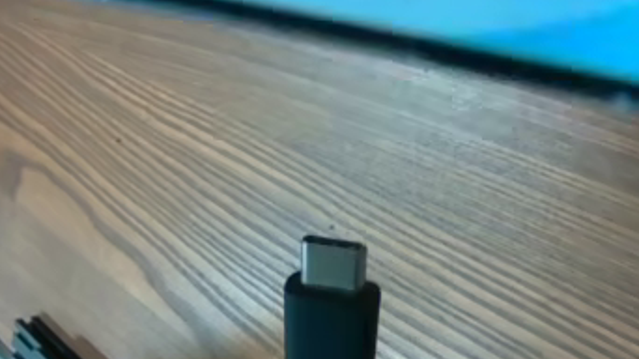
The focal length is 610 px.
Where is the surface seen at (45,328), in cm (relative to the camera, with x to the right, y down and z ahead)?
(-23.4, 12.7, 51.0)

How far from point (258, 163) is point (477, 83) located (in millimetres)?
139

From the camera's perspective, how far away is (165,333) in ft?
1.352

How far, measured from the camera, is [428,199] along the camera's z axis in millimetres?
289

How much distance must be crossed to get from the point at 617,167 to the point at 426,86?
9.4 cm

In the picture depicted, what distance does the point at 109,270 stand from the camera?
1.485 ft

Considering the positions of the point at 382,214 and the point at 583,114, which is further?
the point at 382,214

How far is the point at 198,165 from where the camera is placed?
0.390 m

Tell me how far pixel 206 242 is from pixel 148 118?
0.100 meters

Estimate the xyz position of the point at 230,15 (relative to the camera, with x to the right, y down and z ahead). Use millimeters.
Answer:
(-53, -97, 374)

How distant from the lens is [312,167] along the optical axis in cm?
33.4

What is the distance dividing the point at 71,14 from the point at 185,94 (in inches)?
5.95

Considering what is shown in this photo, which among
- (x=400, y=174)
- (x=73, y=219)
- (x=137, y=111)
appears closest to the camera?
(x=400, y=174)

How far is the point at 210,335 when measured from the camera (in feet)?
1.258

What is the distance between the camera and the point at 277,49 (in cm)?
35.0

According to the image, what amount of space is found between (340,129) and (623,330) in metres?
0.164

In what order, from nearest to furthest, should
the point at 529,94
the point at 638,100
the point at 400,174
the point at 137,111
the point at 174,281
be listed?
the point at 638,100 → the point at 529,94 → the point at 400,174 → the point at 174,281 → the point at 137,111

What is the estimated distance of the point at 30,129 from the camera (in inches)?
20.51

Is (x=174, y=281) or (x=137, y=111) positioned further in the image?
(x=137, y=111)

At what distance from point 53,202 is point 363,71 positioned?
31.4 cm

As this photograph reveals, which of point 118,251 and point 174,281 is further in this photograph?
point 118,251

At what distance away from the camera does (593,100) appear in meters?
0.246

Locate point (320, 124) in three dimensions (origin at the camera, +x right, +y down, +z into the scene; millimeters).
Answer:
(1, -29, 330)
